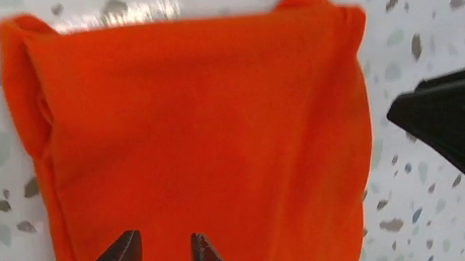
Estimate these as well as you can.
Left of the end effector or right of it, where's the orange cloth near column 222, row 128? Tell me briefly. That's right.
